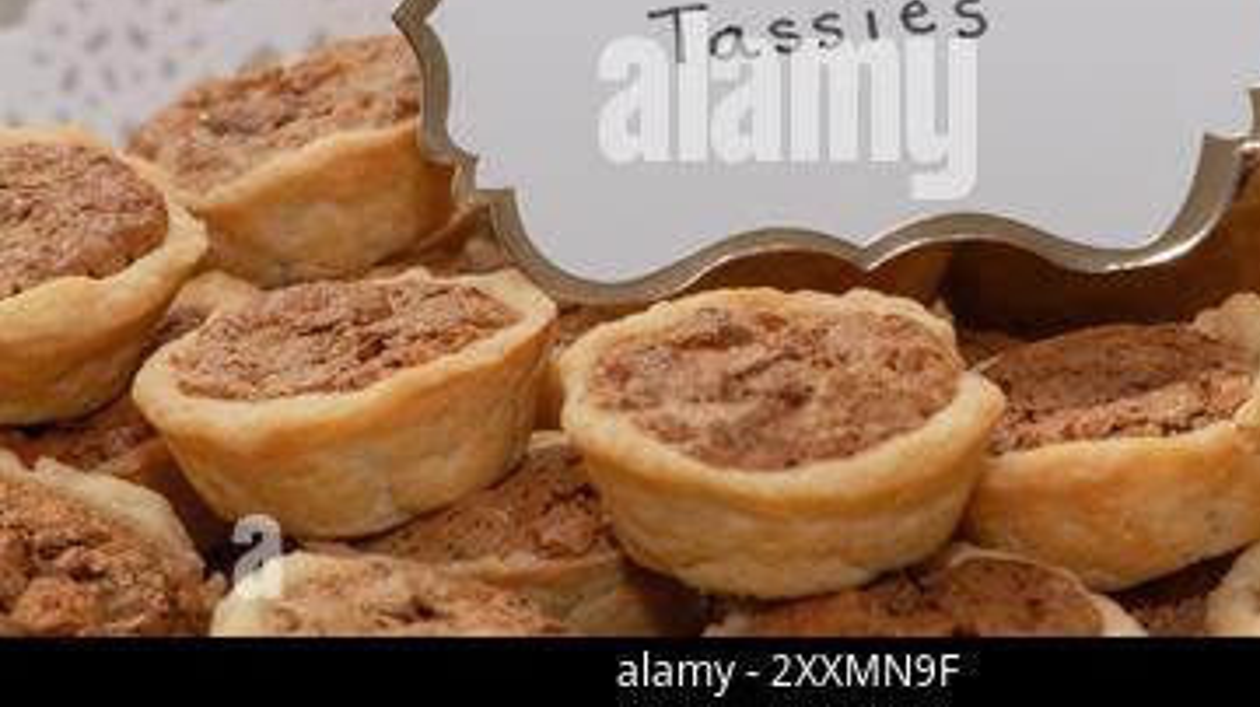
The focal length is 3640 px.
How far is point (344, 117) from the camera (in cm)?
45.5
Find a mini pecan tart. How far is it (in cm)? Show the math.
Position in the image: (778, 435)
Edges: (565, 428), (981, 442)
Span in the image = √((981 − 565)² + (442 − 428)²) = 416 px
Physical span ≈ 4.5 cm
Depth = focal length × physical span / span in the image = 3640 × 4.5 / 416 = 39.4 cm
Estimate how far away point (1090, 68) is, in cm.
42.4
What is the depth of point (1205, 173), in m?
0.42
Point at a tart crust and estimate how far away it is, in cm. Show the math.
Position in the image: (778, 502)
Edges: (582, 453), (971, 484)
Span in the image = √((971 − 582)² + (484 − 453)²) = 390 px
Physical span ≈ 4.2 cm
Depth = focal length × physical span / span in the image = 3640 × 4.2 / 390 = 39.2 cm
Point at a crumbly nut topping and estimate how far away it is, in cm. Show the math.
Position in the image: (334, 337)
Edges: (176, 365), (509, 309)
Span in the image = √((509 − 176)² + (365 − 309)²) = 338 px
Physical span ≈ 3.9 cm
Depth = focal length × physical span / span in the image = 3640 × 3.9 / 338 = 42.0 cm
